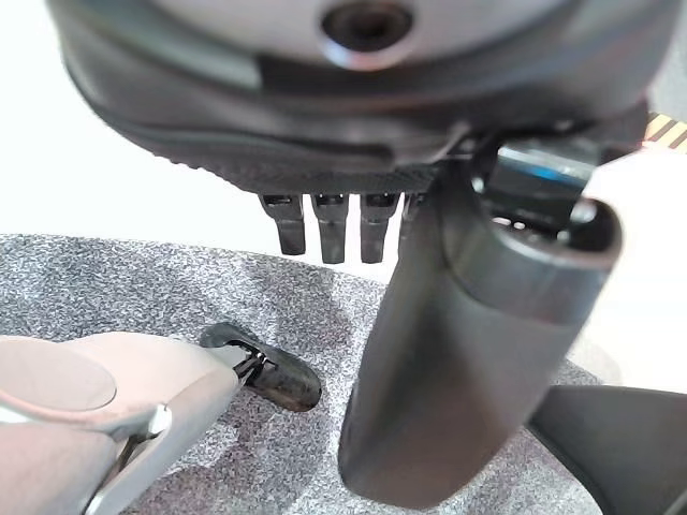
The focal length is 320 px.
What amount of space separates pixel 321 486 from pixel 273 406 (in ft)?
0.456

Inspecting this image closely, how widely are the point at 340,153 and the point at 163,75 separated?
0.091 ft

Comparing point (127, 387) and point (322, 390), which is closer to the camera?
point (127, 387)

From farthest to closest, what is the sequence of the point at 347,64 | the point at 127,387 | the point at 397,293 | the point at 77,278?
the point at 77,278, the point at 127,387, the point at 397,293, the point at 347,64

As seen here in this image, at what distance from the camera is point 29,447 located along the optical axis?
5.04 inches

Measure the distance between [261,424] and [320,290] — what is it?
0.209m

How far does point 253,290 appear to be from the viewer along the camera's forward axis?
47.7 centimetres

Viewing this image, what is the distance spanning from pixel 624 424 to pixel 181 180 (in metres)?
0.656

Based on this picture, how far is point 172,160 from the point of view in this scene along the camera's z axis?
63 millimetres

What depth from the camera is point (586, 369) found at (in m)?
0.624

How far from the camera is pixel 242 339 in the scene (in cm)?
43.9

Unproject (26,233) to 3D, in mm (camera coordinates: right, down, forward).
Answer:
(-435, -49, 419)

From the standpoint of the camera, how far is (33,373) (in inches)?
5.68

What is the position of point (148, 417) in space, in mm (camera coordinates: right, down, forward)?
(-121, 85, 188)

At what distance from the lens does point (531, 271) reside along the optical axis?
0.048m

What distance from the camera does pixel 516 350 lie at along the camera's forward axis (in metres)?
0.053

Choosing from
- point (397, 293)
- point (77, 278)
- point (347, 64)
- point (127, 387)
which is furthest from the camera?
point (77, 278)

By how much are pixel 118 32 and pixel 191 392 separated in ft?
0.778

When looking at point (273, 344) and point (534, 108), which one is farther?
point (273, 344)

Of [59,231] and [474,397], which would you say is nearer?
[474,397]

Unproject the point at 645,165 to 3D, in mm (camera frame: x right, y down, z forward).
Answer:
(628, -231, 711)

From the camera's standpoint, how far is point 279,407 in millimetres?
474
